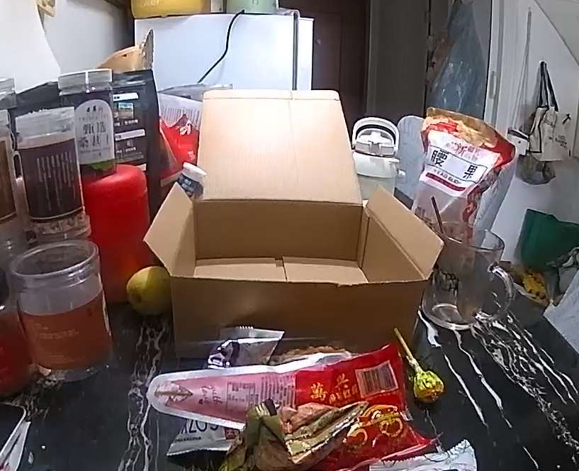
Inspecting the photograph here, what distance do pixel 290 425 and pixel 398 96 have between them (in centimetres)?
374.2

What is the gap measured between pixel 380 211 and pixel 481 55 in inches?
80.62

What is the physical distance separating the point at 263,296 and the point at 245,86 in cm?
100.1

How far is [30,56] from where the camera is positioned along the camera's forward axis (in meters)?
0.577

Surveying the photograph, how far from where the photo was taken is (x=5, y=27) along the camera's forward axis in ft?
1.600

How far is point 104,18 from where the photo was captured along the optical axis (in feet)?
3.500

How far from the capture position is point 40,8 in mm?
611

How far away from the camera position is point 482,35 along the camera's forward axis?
2044 mm

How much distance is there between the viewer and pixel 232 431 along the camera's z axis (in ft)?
0.920

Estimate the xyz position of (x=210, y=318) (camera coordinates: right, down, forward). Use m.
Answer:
(-0.071, 0.073, 0.381)

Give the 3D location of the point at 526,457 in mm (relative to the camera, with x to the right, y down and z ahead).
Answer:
(209, 172, 296)

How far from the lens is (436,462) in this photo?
0.248 metres

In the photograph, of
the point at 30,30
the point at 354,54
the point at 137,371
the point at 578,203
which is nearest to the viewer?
the point at 137,371

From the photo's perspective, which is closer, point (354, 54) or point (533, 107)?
point (533, 107)

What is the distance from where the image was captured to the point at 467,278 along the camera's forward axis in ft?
1.481

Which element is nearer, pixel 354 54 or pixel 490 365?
pixel 490 365

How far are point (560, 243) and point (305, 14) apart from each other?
9.803 ft

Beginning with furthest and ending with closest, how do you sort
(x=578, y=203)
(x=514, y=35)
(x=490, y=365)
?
1. (x=578, y=203)
2. (x=514, y=35)
3. (x=490, y=365)

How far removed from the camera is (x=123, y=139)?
546 mm

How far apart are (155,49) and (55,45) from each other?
44.6 cm

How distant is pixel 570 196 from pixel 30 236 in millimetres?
2689

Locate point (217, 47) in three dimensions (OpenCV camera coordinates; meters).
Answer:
(-0.188, -0.559, 1.179)

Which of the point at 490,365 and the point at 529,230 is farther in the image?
the point at 529,230
